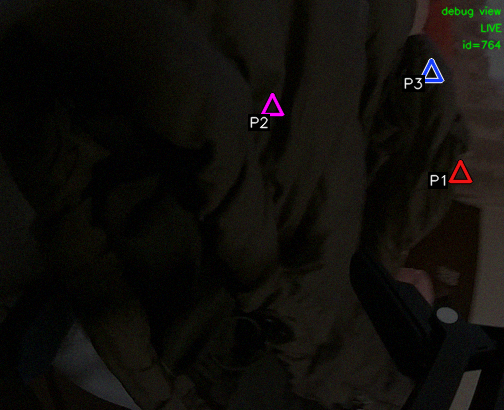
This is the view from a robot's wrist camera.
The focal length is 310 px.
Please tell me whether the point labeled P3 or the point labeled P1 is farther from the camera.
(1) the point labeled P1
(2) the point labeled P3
(1) the point labeled P1
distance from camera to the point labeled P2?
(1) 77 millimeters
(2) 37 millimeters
(1) 77 millimeters
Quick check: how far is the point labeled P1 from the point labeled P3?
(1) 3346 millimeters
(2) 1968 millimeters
(2) 1968 millimeters
